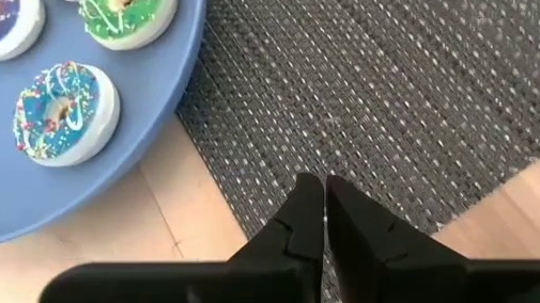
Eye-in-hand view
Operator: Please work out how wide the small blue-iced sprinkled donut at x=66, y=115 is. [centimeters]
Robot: 4.8 centimeters
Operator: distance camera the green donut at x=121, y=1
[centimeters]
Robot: 16.6 centimeters
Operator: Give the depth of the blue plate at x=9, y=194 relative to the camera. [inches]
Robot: 6.3 inches
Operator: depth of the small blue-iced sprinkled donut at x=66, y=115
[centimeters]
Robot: 15.2 centimeters
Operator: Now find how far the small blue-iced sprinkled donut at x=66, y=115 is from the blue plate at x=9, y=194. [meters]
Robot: 0.049 meters
